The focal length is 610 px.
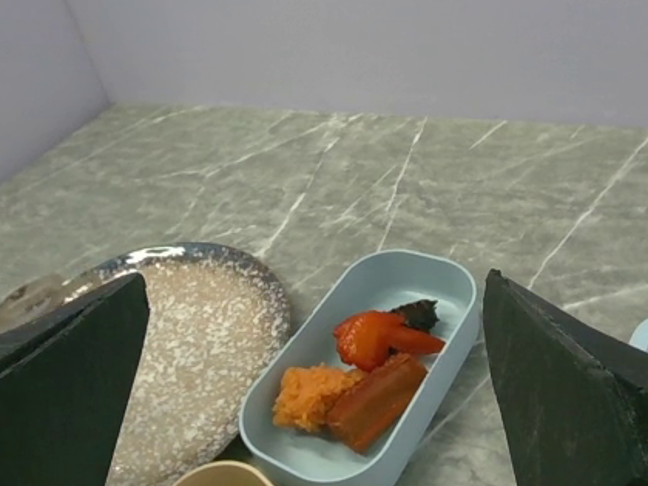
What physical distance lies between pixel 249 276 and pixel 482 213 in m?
0.214

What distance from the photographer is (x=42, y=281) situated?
0.611 metres

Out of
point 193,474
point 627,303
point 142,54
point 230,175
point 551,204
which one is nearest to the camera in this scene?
point 193,474

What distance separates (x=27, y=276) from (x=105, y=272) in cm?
12.0

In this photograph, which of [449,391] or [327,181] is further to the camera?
[327,181]

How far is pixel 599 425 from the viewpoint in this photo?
8.4 centimetres

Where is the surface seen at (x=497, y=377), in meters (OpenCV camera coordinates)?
(0.039, 0.030, 0.136)

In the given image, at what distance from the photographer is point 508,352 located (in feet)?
0.416

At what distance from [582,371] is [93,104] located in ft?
3.295

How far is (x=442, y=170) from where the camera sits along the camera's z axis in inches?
24.03

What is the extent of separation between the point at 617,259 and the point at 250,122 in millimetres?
496

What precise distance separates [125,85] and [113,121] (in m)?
0.073

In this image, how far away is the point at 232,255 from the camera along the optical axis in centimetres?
55.1

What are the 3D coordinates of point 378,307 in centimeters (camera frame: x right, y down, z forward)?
(4.2, 5.0, 47.3)

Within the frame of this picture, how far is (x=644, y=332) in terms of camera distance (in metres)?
0.397

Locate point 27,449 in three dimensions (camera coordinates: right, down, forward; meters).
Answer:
(-0.046, 0.032, 0.095)

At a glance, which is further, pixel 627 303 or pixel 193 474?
pixel 627 303

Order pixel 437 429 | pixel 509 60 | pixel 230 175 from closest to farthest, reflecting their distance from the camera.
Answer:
pixel 437 429 < pixel 509 60 < pixel 230 175

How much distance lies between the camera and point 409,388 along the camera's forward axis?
0.390 meters

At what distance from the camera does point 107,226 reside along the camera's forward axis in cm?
68.0

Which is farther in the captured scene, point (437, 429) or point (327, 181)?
point (327, 181)

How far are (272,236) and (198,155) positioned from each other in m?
0.226

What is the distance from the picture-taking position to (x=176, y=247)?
1.903 feet
